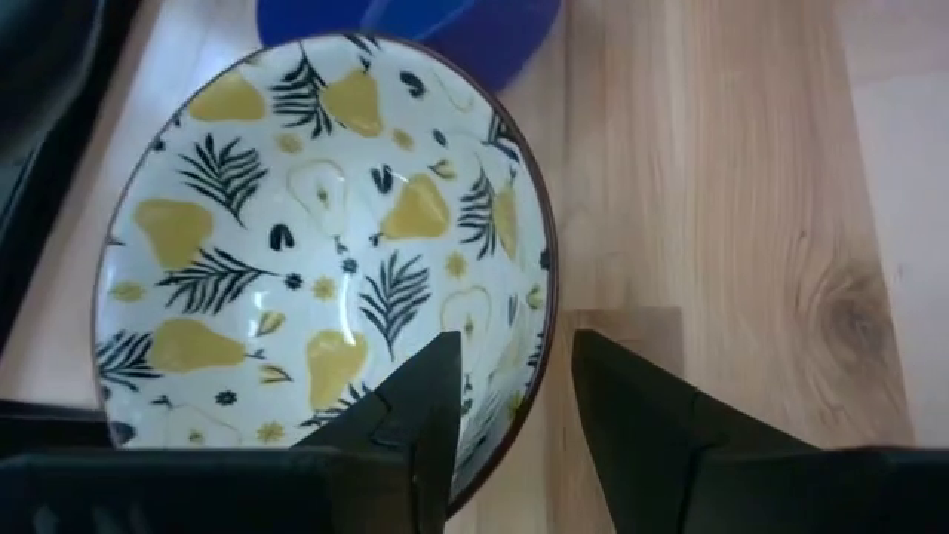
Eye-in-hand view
the pear-print bowl at (331, 230) along-axis offset from the gripper tips ... 0.051 meters.
Tool tip up/down in camera frame to the pear-print bowl at (331, 230) ... Up.
L/R offset from the jaws to the pear-print bowl at (331, 230) ... Left by 0.057 meters.
